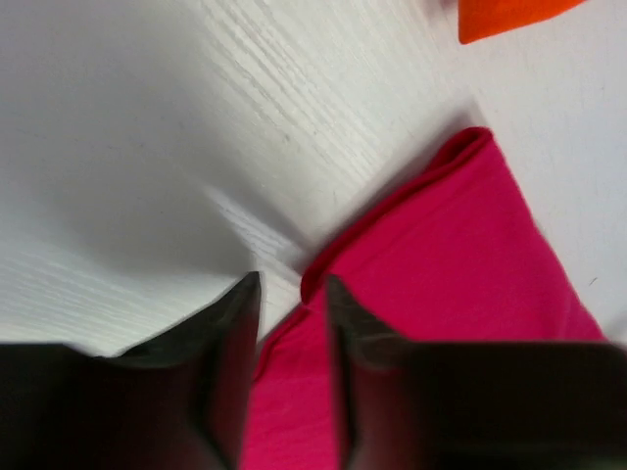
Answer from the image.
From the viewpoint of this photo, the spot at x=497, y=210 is 187 mm away.
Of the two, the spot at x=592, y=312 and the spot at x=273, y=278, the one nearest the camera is the spot at x=273, y=278.
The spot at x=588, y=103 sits 172 mm from the camera.
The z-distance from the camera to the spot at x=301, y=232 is 150 mm.
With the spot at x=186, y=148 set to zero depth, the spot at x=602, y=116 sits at 71 mm.
